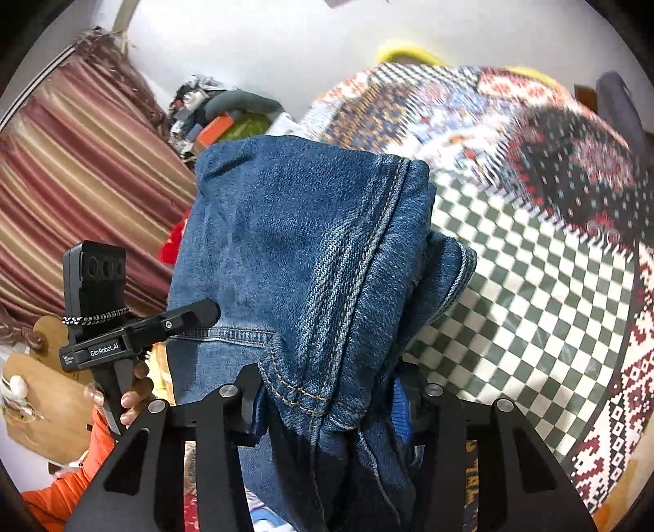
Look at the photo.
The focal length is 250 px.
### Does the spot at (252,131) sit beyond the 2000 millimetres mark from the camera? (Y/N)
N

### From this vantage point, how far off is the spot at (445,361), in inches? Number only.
6.3

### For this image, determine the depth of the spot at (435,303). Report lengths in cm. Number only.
9.4

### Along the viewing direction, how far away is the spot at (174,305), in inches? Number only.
6.8

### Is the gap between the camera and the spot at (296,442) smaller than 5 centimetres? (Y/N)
N

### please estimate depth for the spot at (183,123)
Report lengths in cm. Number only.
122.8

